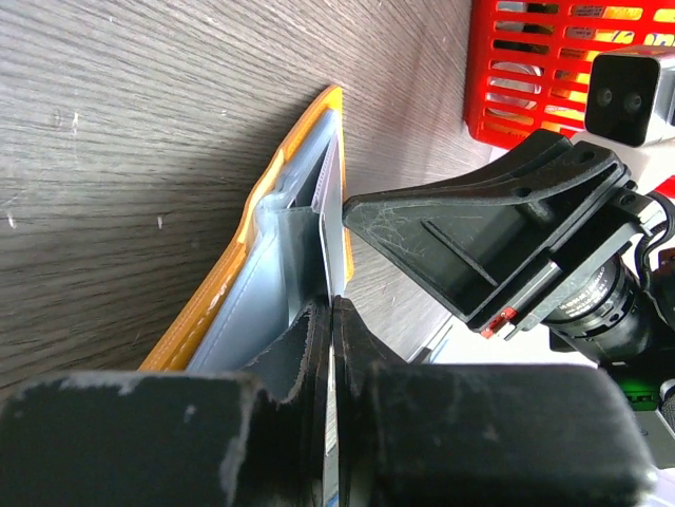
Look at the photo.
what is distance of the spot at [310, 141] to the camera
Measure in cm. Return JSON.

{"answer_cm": 14.7}

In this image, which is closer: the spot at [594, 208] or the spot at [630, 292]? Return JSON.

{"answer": "spot at [594, 208]"}

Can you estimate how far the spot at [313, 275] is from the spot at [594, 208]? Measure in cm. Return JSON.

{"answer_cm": 13.2}

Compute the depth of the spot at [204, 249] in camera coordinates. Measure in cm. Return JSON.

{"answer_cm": 12.6}

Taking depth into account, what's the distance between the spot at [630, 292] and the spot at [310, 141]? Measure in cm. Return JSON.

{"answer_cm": 19.3}

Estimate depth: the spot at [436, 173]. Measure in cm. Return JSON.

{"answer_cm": 35.0}

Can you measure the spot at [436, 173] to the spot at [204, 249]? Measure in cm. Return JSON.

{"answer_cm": 26.5}

